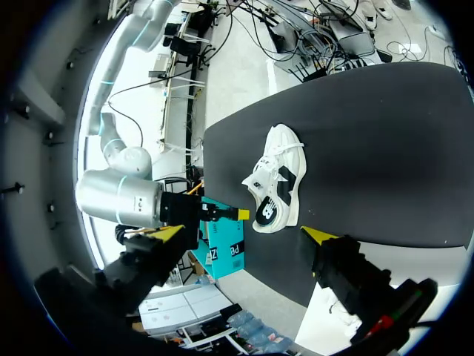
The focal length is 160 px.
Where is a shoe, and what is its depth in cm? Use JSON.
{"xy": [274, 182], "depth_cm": 36.6}
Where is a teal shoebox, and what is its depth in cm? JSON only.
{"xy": [221, 257], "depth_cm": 55.3}
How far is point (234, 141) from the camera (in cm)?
64.4
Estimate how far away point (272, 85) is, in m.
1.390
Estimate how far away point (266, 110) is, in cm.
48.2
